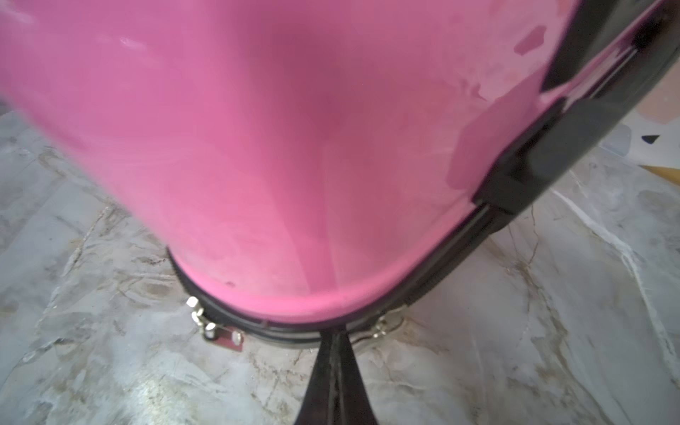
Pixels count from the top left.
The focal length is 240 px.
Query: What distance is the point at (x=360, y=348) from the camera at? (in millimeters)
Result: 186 millimeters
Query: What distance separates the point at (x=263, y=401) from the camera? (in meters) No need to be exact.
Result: 0.17 meters
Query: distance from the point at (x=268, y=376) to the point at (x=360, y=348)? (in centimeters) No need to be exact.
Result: 7 centimeters
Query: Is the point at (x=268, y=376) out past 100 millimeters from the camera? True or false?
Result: true
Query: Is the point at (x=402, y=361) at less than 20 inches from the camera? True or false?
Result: true
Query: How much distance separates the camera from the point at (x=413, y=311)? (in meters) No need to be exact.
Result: 0.20 meters
